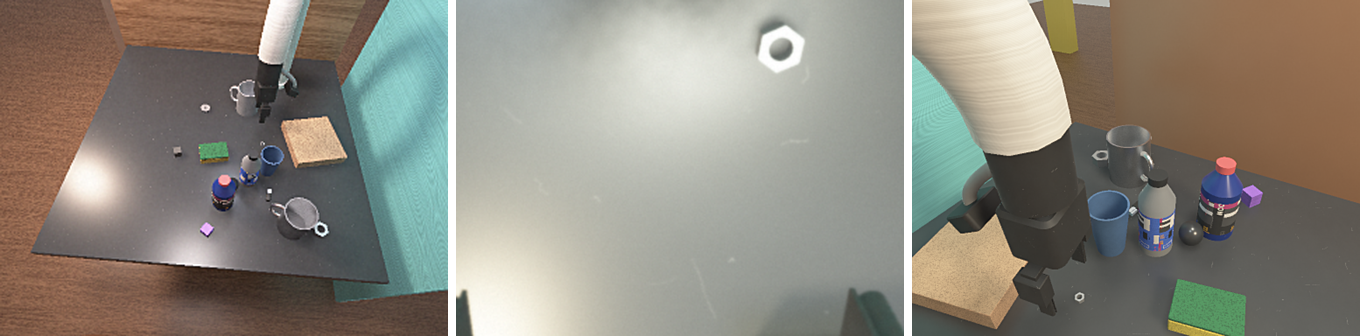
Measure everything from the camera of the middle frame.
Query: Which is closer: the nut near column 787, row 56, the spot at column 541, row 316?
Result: the nut near column 787, row 56
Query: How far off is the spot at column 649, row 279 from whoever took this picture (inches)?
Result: 9.7 inches
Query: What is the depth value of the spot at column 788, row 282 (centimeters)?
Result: 25.4 centimeters
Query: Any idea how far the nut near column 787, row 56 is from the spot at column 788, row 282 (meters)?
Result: 0.096 meters
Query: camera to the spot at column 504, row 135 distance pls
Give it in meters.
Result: 0.213 meters
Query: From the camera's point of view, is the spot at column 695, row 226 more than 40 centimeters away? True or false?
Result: false
